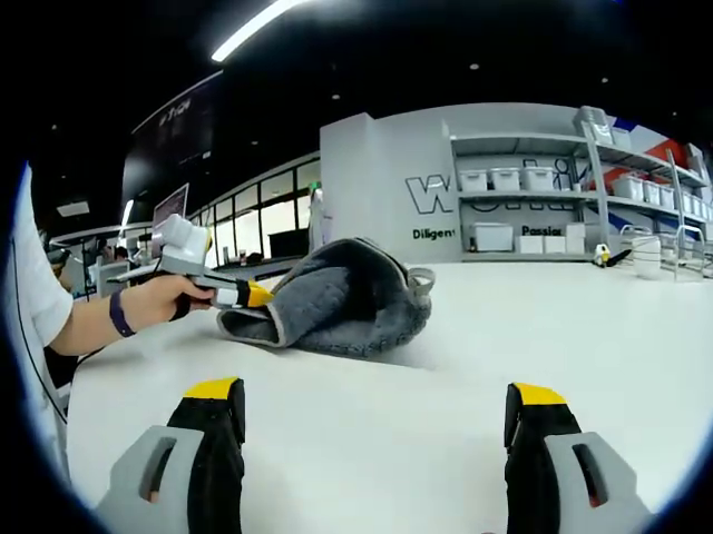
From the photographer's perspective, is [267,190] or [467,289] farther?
[267,190]

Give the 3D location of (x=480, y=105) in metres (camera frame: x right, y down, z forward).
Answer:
(1.381, -2.152, 2.112)

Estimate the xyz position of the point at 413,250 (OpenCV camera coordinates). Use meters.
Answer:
(0.523, -0.316, 2.755)

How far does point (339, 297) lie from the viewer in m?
0.278

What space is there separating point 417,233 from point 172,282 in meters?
2.663

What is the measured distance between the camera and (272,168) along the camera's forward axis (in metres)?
4.011

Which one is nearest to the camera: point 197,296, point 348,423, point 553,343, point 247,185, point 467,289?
point 348,423

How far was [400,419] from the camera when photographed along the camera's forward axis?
0.138 m

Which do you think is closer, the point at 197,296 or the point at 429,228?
the point at 197,296

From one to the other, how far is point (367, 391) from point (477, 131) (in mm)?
3019

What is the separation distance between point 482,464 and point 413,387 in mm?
94

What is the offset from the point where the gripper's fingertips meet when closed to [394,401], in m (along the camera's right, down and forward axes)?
(0.008, 0.038, 0.034)

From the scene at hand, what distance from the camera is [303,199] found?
3798 mm

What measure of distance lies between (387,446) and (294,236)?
3880mm

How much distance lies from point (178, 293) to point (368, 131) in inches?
116.18

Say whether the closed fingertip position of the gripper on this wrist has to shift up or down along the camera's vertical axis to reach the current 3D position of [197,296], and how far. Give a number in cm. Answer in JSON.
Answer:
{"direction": "up", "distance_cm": 3.1}

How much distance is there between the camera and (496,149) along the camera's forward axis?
1995 mm

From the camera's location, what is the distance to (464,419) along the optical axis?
128 mm

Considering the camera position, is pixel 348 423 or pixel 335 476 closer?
pixel 335 476

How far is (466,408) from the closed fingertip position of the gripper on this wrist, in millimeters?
70

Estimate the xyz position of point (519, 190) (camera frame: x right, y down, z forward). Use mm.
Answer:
(1304, -756, 1654)

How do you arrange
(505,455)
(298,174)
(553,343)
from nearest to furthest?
(505,455), (553,343), (298,174)

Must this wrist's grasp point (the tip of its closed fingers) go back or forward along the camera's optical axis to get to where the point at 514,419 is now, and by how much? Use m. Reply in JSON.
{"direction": "back", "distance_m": 0.059}

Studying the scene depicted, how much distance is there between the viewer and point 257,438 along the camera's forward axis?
11.7 centimetres

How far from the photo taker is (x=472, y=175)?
192.1 cm

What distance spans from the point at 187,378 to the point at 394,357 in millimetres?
227

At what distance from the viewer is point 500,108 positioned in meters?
2.020
